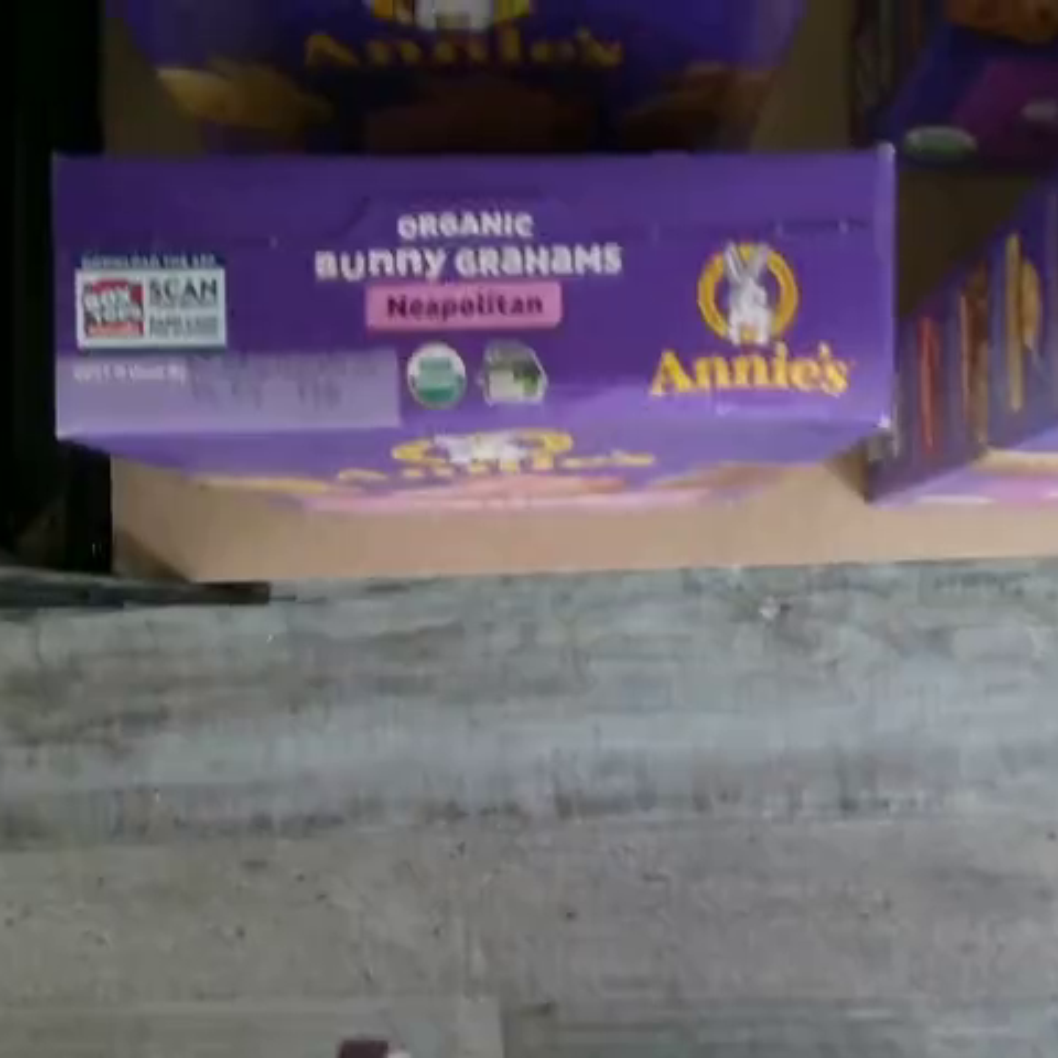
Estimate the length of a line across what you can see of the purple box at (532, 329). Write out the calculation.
Physical span ≈ 13.4 cm
Edge pixels: (59, 336), (892, 325)
Apparent span = √((892 - 59)² + (336 - 325)²) = 833 px
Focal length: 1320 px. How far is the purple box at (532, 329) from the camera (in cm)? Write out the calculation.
Distance from the camera = focal length × physical span / apparent span = 1320 × 13.4 / 833 = 21.2 cm
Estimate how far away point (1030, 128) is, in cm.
37.6
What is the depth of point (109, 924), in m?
0.488
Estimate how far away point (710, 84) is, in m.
0.294
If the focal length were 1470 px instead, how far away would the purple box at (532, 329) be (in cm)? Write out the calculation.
Distance from the camera = focal length × physical span / apparent span = 1470 × 13.4 / 833 = 23.6 cm
